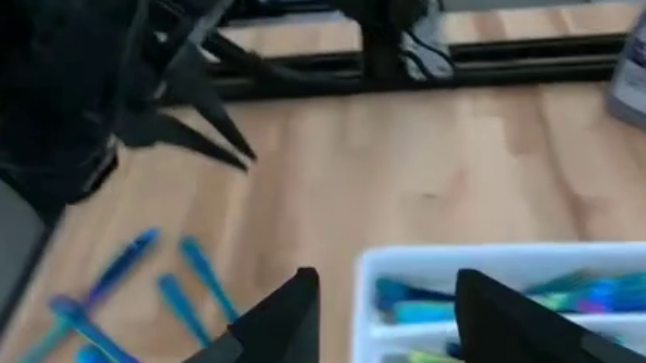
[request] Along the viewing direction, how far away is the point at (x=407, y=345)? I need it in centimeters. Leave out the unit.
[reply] 37.9
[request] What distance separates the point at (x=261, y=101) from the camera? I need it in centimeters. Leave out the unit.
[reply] 63.9
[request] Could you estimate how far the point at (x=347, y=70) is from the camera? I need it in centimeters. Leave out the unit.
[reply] 64.2
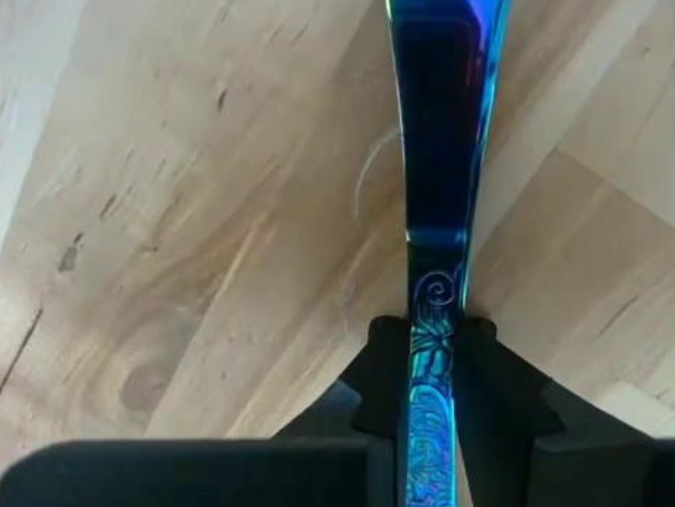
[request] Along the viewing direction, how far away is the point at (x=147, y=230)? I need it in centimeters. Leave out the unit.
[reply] 10.3
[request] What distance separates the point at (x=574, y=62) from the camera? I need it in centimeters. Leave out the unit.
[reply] 8.3
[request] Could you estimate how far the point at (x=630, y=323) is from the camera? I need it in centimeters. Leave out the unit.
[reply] 10.0
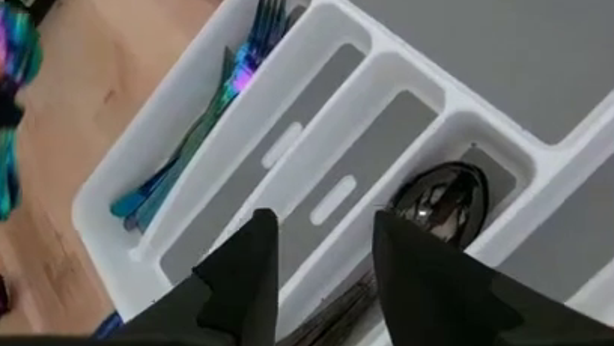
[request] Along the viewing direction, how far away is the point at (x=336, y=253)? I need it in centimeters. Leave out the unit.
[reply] 30.9
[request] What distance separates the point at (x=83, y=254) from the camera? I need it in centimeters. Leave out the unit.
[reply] 44.4
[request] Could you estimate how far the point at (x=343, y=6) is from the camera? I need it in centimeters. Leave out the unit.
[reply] 31.4
